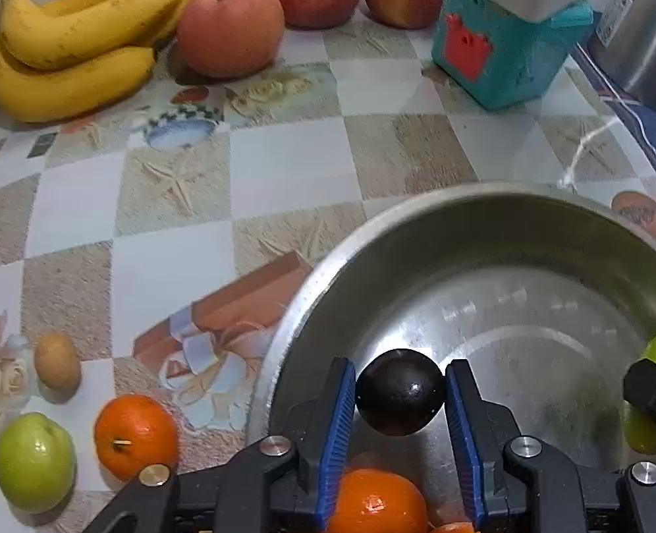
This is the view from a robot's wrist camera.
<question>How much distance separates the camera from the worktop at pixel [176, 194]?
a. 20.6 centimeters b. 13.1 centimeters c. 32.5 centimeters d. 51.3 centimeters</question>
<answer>a.</answer>
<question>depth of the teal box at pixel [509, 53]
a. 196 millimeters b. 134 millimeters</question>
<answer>a.</answer>
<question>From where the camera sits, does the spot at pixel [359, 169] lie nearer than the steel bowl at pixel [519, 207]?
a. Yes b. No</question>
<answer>b.</answer>
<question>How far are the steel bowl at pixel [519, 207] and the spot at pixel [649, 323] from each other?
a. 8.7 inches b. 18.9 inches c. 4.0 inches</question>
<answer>c.</answer>
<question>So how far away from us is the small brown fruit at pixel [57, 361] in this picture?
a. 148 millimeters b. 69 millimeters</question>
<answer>a.</answer>
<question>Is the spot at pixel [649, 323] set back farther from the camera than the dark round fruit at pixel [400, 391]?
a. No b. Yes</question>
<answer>b.</answer>
